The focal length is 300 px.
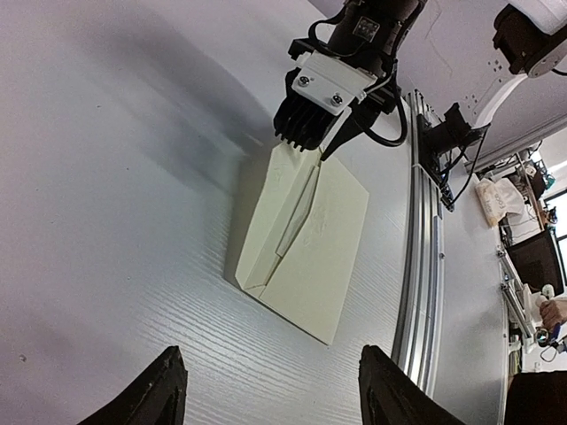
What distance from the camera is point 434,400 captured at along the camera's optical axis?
327 millimetres

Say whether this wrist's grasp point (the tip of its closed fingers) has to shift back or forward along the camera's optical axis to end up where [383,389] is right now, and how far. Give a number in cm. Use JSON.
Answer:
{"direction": "back", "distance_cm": 2.2}

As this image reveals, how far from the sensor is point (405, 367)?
0.31 metres

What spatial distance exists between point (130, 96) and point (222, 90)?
4.16 inches

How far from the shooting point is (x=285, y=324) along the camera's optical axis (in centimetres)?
25.2

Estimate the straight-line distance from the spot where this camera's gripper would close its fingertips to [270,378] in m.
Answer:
0.16

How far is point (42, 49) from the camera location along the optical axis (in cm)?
19.6

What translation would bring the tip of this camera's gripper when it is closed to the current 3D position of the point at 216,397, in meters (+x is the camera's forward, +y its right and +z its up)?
(0.099, -0.043, -0.089)

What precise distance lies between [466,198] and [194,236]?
736 millimetres

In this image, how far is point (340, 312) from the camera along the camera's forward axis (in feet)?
0.97

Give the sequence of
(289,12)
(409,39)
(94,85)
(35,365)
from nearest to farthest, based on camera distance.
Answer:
(35,365)
(94,85)
(289,12)
(409,39)

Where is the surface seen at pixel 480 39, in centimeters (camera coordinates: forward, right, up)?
(52.8, 49.1, 40.3)

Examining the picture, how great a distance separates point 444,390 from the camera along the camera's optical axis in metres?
0.35

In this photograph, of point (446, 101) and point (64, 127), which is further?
point (446, 101)

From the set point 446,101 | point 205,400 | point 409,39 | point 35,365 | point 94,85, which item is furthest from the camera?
point 446,101

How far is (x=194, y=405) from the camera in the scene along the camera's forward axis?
0.592 ft

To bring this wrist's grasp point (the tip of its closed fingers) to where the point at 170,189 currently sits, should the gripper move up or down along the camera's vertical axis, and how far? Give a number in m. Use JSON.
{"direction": "up", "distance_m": 0.067}

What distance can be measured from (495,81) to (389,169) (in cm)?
24.0

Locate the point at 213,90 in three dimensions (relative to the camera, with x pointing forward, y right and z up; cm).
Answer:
(30.3, -6.7, 12.6)

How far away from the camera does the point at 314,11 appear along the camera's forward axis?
0.57 meters

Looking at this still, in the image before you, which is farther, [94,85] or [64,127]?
[94,85]

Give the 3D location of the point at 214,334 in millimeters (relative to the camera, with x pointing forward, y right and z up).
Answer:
(213, -46, -96)

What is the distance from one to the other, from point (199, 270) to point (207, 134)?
13.0cm

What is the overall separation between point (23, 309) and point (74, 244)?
0.06 m

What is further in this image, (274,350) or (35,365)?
(274,350)

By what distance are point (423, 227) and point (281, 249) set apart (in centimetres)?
29.7

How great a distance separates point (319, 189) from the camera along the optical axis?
0.34 metres
